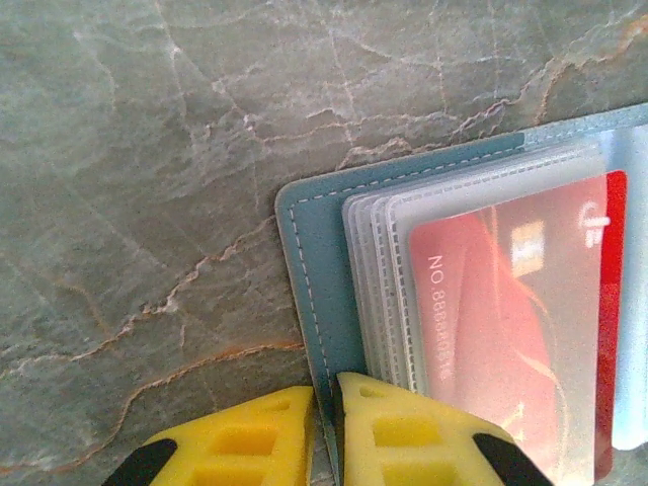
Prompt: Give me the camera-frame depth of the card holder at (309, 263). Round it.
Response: roughly 8 cm

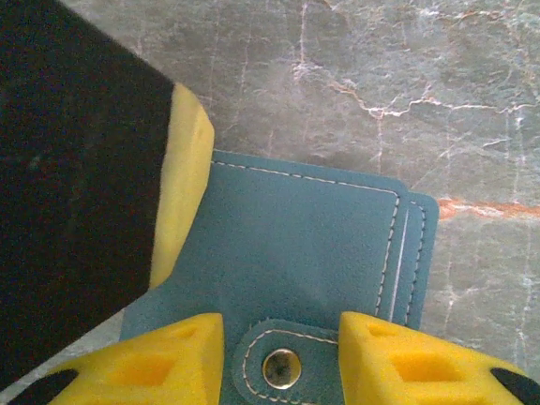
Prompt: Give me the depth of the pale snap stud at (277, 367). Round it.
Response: roughly 10 cm

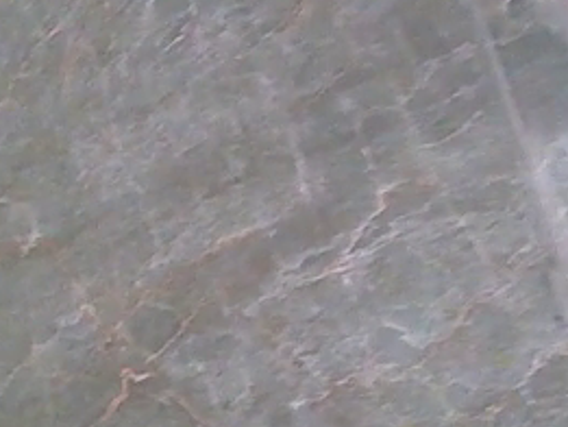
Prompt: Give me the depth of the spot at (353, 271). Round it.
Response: roughly 22 cm

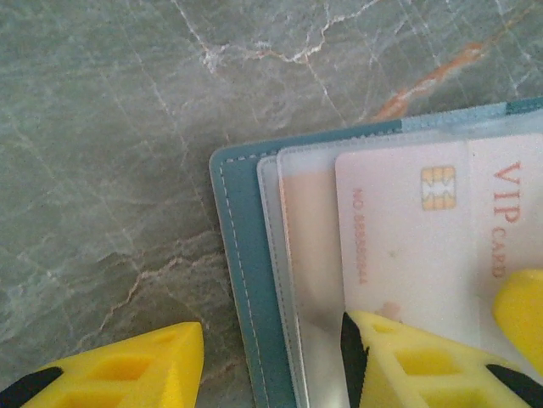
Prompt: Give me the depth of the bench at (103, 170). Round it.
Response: roughly 9 cm

